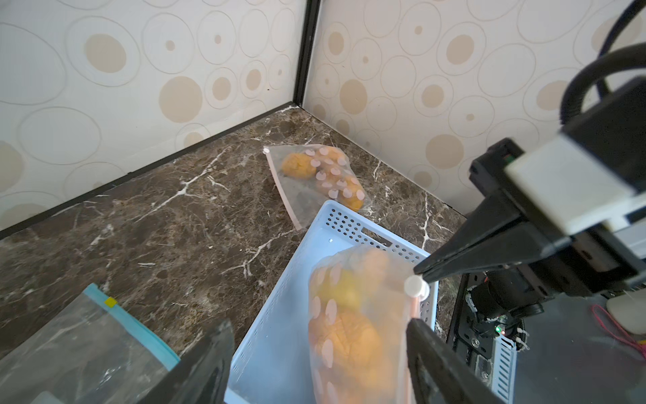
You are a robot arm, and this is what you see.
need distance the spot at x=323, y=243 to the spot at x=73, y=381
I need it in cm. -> About 41.2 cm
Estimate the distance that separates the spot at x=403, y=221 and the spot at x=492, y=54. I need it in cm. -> About 41.8 cm
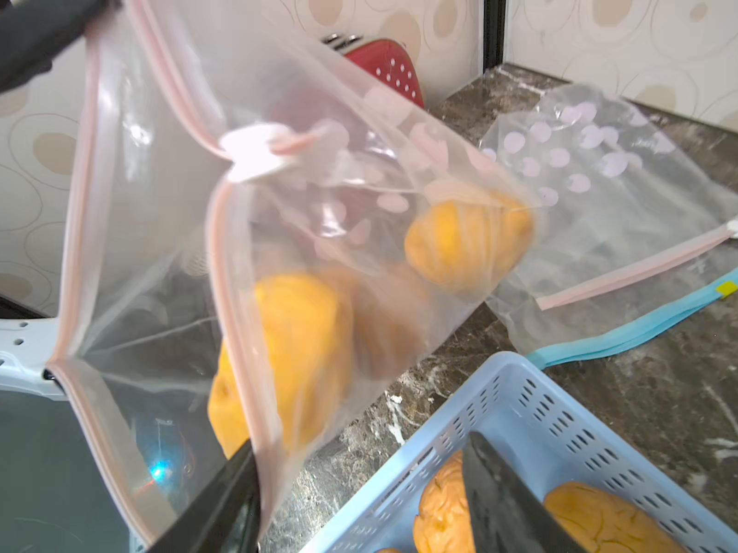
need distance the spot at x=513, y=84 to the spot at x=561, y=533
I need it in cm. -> About 69.9 cm
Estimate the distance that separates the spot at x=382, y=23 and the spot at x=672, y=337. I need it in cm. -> About 59.1 cm
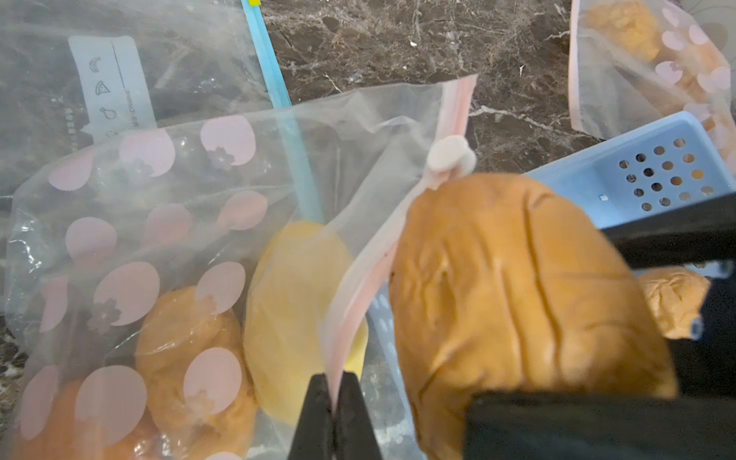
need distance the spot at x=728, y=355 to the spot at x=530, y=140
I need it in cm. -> About 29.2 cm
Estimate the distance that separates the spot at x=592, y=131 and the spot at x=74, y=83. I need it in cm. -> About 44.2 cm
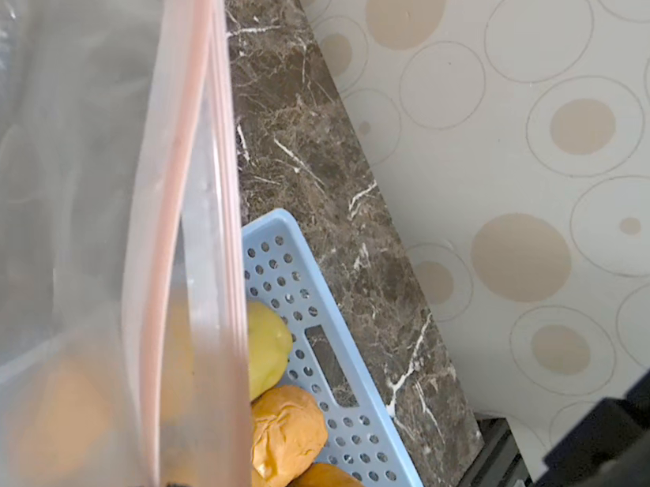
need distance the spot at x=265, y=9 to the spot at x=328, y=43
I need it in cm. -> About 16.8 cm
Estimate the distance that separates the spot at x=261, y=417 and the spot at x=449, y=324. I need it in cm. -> About 46.9 cm
